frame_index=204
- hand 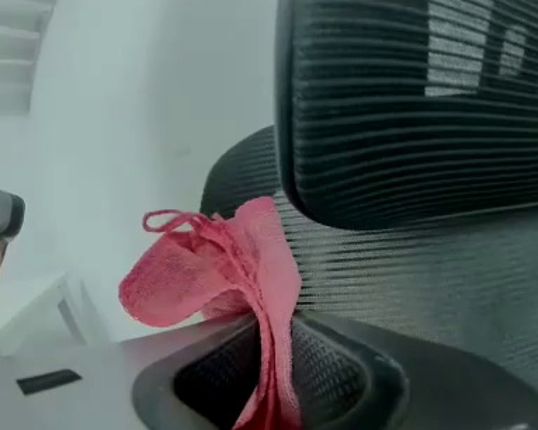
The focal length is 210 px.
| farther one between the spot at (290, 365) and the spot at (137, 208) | The spot at (137, 208). |
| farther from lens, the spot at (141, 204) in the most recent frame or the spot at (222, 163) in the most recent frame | The spot at (141, 204) in the most recent frame. |
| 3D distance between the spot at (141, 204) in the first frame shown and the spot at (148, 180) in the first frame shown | 5.1 cm. |
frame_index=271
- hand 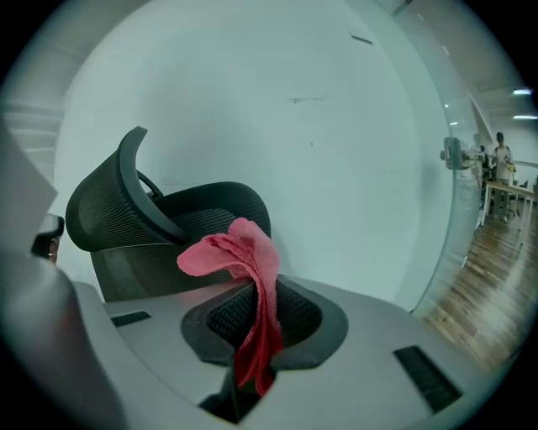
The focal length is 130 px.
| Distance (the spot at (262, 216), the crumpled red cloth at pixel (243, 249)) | 6.3 cm. |
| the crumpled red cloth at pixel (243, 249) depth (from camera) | 10.2 cm. |
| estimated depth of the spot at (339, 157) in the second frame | 22.7 cm. |
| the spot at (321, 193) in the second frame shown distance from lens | 24.2 cm. |
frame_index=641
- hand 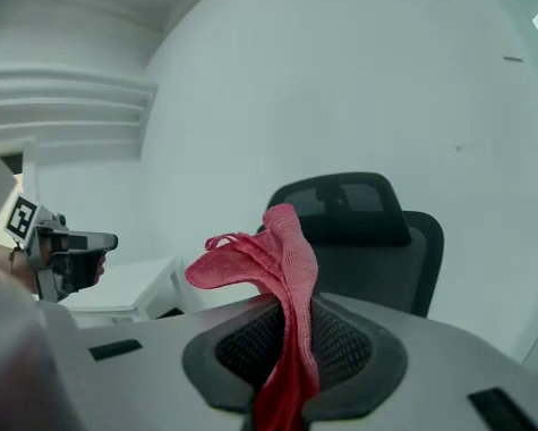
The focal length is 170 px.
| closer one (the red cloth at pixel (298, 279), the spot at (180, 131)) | The red cloth at pixel (298, 279). |
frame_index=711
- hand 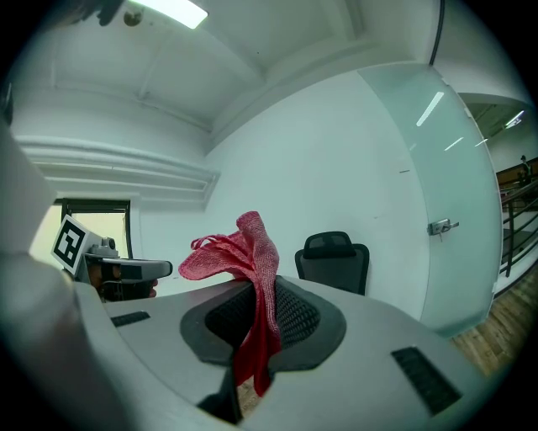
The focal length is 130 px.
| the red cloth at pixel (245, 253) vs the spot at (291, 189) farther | The spot at (291, 189). |
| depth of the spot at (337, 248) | 78.3 cm. |
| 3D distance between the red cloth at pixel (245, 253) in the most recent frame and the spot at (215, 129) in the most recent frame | 262.8 cm. |
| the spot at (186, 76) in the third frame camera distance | 85.8 cm. |
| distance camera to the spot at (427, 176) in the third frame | 33.0 cm. |
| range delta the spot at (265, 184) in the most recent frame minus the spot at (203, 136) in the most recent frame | -77.1 cm. |
